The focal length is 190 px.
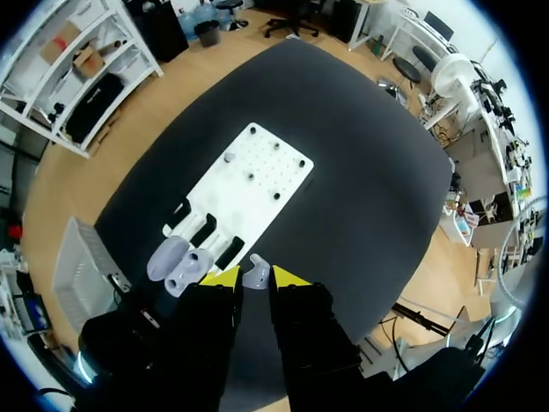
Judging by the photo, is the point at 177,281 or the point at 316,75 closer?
the point at 177,281

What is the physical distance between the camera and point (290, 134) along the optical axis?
0.369 meters

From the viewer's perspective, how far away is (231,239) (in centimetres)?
32.9

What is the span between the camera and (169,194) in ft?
1.132

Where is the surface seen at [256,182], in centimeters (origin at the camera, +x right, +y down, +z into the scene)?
(-3.4, -4.4, 34.6)

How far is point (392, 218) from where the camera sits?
0.349 m

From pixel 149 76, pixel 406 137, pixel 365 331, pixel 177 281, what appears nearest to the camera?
pixel 177 281

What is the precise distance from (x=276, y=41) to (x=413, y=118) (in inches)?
68.74

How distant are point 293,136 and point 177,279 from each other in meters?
0.337

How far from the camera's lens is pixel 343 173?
1.180 ft

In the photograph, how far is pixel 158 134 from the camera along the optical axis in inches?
46.22

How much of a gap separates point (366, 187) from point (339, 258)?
0.157 metres

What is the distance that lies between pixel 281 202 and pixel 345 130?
0.223 metres

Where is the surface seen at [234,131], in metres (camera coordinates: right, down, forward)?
(-0.084, -0.158, 0.367)

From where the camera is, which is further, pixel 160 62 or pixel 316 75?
pixel 160 62

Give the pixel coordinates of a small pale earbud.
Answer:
(256, 275)

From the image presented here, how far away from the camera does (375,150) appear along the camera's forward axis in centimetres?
37.1

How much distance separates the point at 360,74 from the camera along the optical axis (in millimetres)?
410
